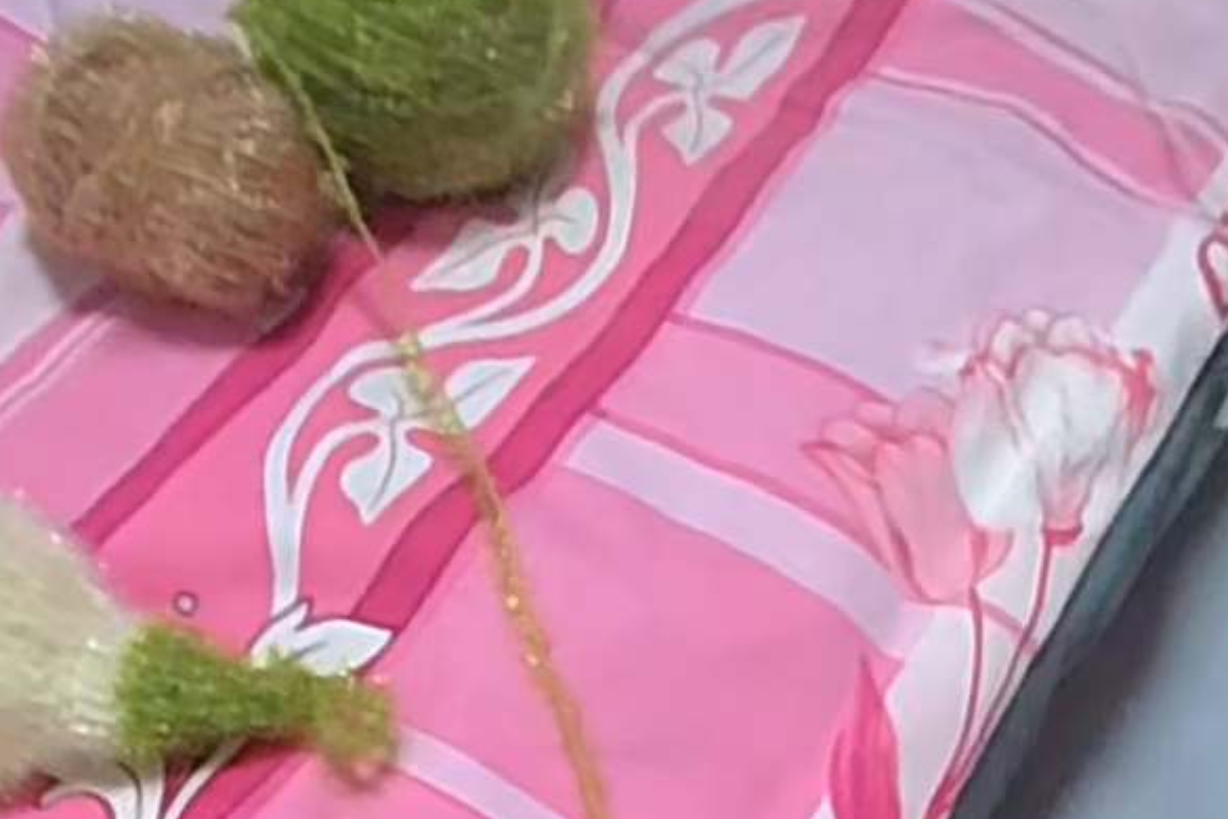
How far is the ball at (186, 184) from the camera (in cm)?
43.3
